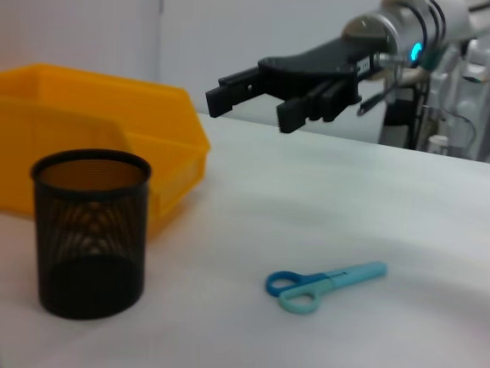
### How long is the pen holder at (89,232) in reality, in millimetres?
Looks like 129 millimetres.

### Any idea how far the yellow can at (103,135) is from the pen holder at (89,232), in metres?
I get 0.116 metres.

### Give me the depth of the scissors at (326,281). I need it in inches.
It's 17.4 inches away.

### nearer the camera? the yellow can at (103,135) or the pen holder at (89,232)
Closer: the pen holder

